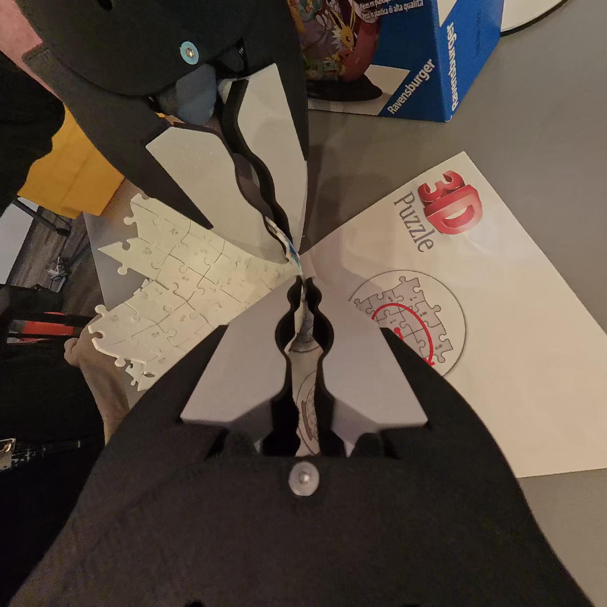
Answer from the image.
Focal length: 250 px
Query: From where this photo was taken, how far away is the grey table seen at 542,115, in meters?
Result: 0.123m
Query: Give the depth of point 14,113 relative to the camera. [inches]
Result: 5.9in
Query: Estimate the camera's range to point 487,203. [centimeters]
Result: 12.8cm
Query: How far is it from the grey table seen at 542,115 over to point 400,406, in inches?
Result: 6.2in
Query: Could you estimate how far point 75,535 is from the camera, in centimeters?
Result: 4.5cm
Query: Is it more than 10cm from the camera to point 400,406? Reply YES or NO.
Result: NO
